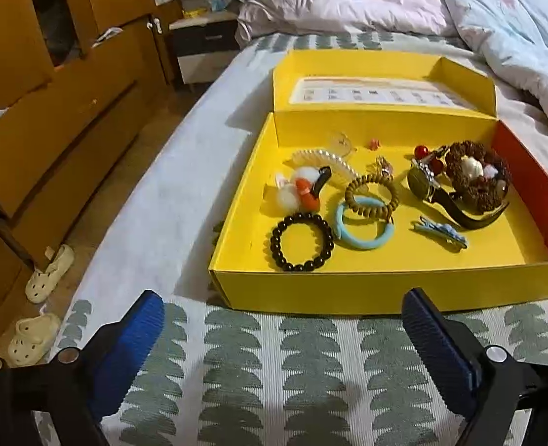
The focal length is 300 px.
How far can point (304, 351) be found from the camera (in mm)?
223

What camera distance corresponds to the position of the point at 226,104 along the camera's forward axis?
1.691 feet

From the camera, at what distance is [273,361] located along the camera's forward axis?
21.9 centimetres

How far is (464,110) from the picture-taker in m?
0.348

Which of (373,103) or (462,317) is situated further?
(373,103)

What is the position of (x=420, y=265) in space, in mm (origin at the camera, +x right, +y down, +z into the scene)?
(127, 38, 242)

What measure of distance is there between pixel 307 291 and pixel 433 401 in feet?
0.432

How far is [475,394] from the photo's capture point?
58 millimetres

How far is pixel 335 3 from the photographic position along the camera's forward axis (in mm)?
713

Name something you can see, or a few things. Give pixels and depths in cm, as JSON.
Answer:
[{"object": "bed", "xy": [275, 403], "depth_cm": 19.6}]

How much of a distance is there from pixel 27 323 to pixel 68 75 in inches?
29.55

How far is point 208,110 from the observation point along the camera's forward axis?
522 millimetres

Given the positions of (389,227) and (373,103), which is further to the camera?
(373,103)

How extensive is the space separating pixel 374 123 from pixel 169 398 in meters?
0.378

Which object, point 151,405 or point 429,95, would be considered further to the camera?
point 429,95

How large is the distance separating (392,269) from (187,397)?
0.196 meters

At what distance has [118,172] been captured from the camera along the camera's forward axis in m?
1.158

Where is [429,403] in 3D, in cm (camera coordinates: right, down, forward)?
(11.3, 13.5, 17.6)
